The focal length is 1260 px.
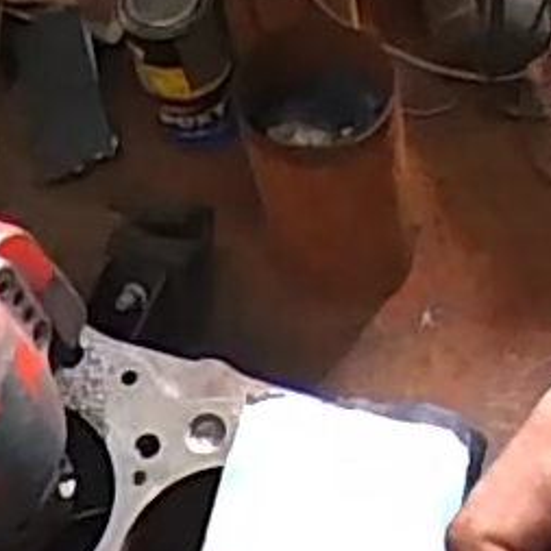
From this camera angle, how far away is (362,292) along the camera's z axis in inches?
37.44

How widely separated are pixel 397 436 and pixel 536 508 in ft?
0.81

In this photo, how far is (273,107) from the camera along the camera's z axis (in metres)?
0.81

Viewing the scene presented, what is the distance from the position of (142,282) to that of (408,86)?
246mm

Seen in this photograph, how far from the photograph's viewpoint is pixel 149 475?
1.824 feet

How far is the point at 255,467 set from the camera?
533 millimetres

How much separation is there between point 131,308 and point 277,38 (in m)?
0.20

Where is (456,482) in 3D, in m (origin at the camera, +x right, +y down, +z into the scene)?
(0.077, 0.088, 0.534)

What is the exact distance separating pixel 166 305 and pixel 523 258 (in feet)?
0.86

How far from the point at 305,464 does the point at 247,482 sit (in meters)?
0.03

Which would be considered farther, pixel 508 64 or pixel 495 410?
pixel 508 64

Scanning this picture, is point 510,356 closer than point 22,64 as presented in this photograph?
Yes

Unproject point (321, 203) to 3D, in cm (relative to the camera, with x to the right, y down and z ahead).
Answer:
(3.0, -4.6, 80.8)

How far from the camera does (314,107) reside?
0.82 metres

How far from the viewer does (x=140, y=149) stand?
1007 millimetres

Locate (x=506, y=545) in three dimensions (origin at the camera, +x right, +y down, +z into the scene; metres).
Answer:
(0.055, 0.064, 0.297)

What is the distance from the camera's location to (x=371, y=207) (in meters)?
0.82

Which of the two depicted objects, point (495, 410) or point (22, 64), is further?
point (22, 64)

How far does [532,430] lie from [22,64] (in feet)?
2.69

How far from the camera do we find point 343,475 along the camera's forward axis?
0.54 m

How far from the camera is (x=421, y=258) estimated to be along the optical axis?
3.059 ft
